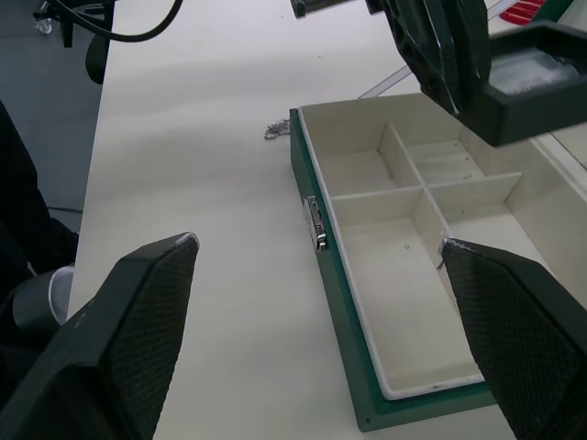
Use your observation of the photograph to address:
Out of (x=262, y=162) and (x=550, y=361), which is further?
(x=262, y=162)

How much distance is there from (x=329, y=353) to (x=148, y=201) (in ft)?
0.636

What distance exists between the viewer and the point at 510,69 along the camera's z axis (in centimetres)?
17.5

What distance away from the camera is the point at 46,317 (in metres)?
0.347

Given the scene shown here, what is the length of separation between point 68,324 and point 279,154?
28.9 centimetres

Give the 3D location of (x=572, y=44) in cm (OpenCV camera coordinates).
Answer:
(13.1, -8.2, 16.5)

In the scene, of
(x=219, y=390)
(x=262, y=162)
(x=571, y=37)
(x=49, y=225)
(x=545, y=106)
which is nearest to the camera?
(x=545, y=106)

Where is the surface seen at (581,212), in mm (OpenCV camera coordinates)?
(183, -5, 223)

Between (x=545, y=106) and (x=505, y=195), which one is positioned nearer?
(x=545, y=106)

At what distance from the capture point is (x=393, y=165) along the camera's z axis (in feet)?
1.008

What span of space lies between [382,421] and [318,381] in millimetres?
48

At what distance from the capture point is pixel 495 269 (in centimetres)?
7.7

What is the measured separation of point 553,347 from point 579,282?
0.217m

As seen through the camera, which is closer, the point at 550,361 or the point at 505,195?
the point at 550,361

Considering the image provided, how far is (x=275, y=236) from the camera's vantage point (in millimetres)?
280

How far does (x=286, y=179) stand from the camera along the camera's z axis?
1.042 ft

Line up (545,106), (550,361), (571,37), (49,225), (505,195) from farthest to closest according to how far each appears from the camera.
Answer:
1. (49,225)
2. (505,195)
3. (571,37)
4. (545,106)
5. (550,361)

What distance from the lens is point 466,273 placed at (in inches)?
3.56

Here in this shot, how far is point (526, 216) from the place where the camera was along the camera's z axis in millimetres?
264

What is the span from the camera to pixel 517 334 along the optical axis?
0.070 metres

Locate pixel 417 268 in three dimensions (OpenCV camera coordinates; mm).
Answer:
(90, 35, 257)

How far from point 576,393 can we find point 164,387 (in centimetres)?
7.7

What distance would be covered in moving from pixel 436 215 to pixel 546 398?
200 mm
